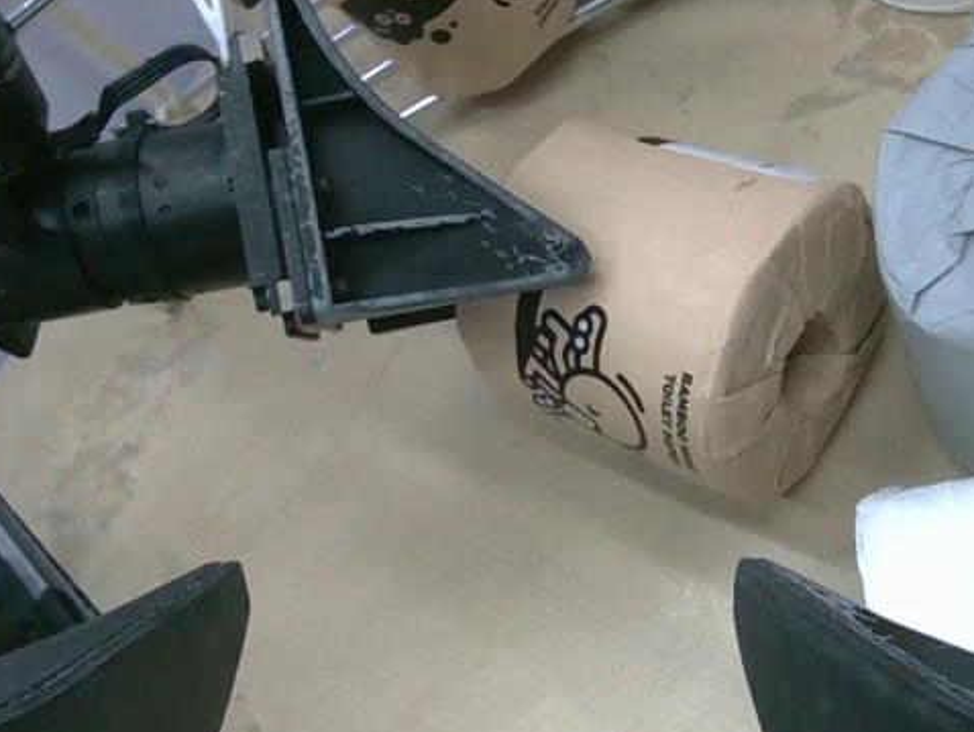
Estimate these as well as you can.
Q: In a list sorted by decreasing x-coordinate, would an object exactly at the image centre come after or before the printed tan paper towel roll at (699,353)? Format: JSON
A: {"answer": "after"}
Q: In the camera view, which side of the printed tan paper towel roll, left or right, faces toward the gripper? Format: JSON
A: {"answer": "left"}
